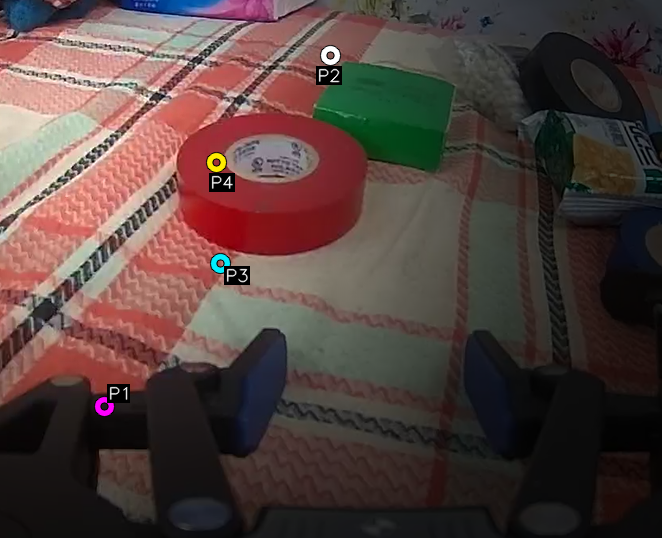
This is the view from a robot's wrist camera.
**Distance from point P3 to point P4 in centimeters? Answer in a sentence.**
The straight-line distance between point P4 and point P3 is 4.4 centimetres.

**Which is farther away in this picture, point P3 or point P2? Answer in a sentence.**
For point P3 versus point P2, the deeper object is point P2.

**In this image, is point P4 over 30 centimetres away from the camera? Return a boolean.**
false

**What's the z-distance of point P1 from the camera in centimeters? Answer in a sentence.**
Point P1 appears at a camera distance of 9.4 centimetres.

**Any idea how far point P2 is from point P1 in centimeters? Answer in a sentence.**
The 3D distance between point P2 and point P1 comes to 29.0 centimetres.

